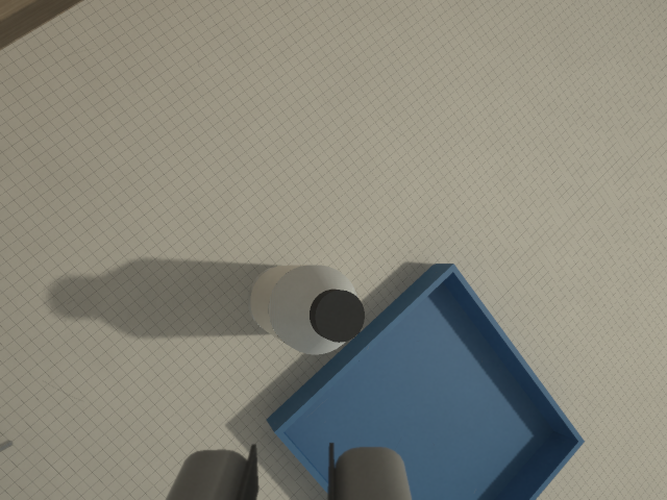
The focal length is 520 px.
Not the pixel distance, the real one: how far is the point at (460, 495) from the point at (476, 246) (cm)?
About 23.8 cm

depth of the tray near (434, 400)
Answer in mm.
About 489 mm

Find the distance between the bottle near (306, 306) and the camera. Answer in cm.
About 31.5 cm

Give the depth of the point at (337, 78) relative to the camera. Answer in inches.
About 18.6 in

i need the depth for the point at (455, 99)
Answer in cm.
About 51.0 cm

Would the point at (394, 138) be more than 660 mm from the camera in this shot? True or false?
False

